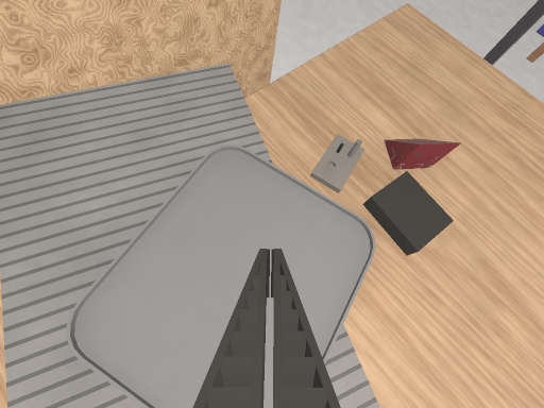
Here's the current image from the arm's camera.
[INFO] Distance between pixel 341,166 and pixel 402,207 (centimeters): 9 centimetres
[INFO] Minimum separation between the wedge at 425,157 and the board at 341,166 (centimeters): 4 centimetres
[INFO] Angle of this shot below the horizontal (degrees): 67°
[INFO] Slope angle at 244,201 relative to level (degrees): 0°
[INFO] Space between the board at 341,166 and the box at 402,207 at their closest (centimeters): 3 centimetres
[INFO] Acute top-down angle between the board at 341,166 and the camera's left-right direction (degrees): 58°
